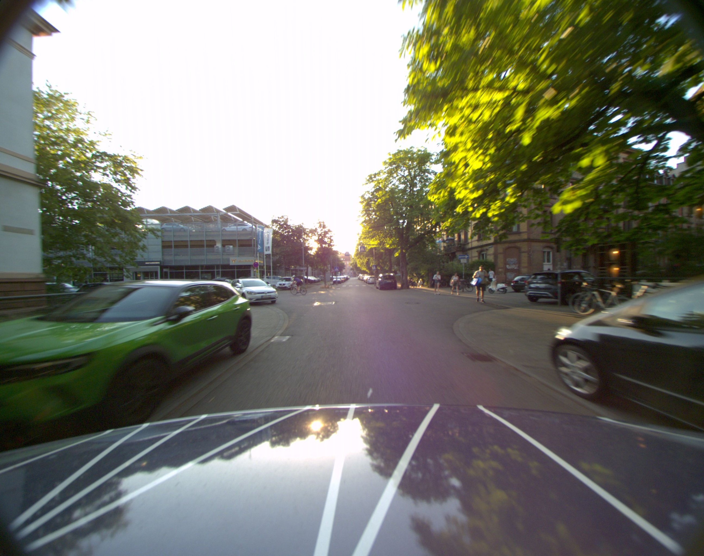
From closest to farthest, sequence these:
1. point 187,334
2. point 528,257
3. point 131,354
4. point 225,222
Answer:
1. point 131,354
2. point 187,334
3. point 528,257
4. point 225,222

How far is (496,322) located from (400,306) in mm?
4811

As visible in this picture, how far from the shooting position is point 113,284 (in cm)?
1826

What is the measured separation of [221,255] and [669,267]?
3656cm

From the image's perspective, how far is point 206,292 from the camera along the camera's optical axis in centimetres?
436

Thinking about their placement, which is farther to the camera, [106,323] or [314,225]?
[314,225]

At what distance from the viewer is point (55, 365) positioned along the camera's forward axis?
7.08 ft

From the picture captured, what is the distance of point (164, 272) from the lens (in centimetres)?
3228

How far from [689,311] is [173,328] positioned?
5.28 meters

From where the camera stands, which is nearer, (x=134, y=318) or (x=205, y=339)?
(x=205, y=339)

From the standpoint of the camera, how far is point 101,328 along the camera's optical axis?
10.5ft

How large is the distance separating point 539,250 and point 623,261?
1991cm

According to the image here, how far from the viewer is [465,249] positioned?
3258cm

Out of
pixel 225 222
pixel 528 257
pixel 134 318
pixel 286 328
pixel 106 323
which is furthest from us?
pixel 225 222

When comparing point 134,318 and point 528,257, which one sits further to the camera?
point 528,257

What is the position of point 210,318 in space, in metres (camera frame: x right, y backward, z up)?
(-2.37, -4.09, -0.62)

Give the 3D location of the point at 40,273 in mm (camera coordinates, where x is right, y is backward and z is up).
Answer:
(-11417, -9009, 254)

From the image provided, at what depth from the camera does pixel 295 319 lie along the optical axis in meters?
9.56

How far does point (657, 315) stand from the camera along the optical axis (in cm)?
230

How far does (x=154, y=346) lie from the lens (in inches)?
115

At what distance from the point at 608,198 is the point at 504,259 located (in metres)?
15.8

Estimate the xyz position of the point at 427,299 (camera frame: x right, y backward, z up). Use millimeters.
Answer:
(4563, -15164, -1115)

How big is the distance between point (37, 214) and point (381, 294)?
1805 centimetres
